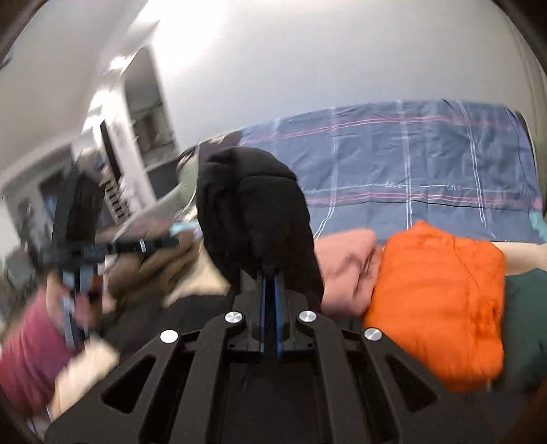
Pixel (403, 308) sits 20.2 cm from the camera.
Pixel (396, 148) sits 68.4 cm from the camera.
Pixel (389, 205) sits 66.9 cm from the camera.
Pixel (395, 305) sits 21.6 cm from the camera.
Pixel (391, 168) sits 69.5 cm from the camera.
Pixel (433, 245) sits 28.6 cm from the camera.
